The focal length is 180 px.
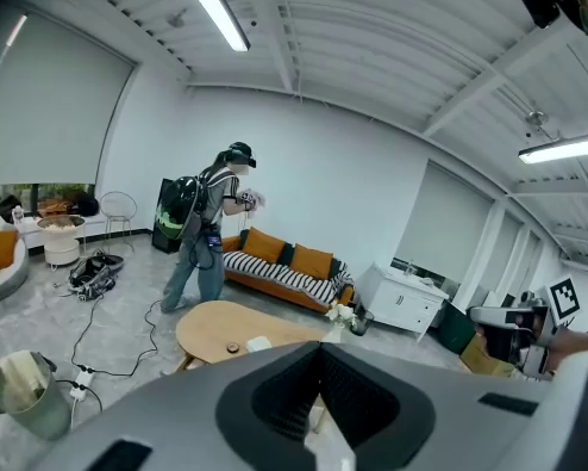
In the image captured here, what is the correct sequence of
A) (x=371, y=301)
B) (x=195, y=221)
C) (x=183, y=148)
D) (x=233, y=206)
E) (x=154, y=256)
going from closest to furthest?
(x=195, y=221) → (x=233, y=206) → (x=371, y=301) → (x=154, y=256) → (x=183, y=148)

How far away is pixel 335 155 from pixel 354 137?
376mm

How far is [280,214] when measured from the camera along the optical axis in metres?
2.51

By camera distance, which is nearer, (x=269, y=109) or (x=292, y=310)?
(x=292, y=310)

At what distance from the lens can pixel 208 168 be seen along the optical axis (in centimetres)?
132.2

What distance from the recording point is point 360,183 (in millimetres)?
2315

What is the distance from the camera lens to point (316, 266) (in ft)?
7.45

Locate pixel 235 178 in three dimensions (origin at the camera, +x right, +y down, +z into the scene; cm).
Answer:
(-43.0, -41.8, 129.3)

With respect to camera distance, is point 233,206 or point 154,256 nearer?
point 233,206

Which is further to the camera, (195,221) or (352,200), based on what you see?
(352,200)

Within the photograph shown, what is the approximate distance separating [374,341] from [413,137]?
2819 mm

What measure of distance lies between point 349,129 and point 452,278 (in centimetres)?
287.9

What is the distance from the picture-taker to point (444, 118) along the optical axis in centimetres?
145.5

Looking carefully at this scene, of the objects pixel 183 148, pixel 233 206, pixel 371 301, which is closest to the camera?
pixel 233 206

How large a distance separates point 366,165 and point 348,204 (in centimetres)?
60.1

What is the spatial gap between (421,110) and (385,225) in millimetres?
1621

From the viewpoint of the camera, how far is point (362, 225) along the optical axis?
235.1 cm

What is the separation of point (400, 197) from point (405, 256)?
0.89 m

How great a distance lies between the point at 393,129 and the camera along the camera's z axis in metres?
2.16

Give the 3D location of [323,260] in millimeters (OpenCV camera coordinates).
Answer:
(377, 324, 2304)

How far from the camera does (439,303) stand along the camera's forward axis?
1.79 m

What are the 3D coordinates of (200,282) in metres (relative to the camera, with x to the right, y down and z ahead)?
(-0.798, 0.375, 1.431)

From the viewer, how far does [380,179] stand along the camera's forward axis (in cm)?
226.5
